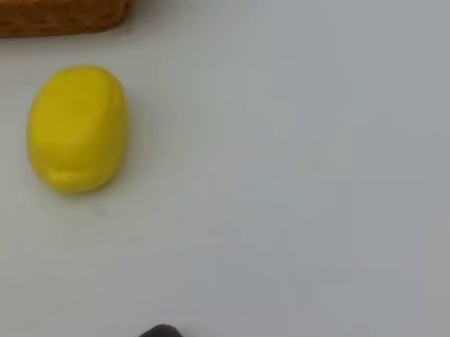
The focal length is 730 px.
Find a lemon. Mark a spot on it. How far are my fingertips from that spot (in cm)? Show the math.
Where the fingertips would meet: pixel (220, 274), depth: about 12.0 cm
Lemon: pixel (79, 128), depth: about 42.0 cm
Ahead = object depth - fingertip depth = 42.0 - 12.0 = 30.0 cm
Right of the fingertips: about -6.9 cm
Down from the fingertips: about -0.7 cm
Straight-line distance = sqrt(ahead^2 + right^2 + down^2) = sqrt(30.0^2 + (-6.9)^2 + (-0.7)^2) = 30.8 cm
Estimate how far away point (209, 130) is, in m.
0.48
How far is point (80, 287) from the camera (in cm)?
41.4
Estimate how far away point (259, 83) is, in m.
0.51
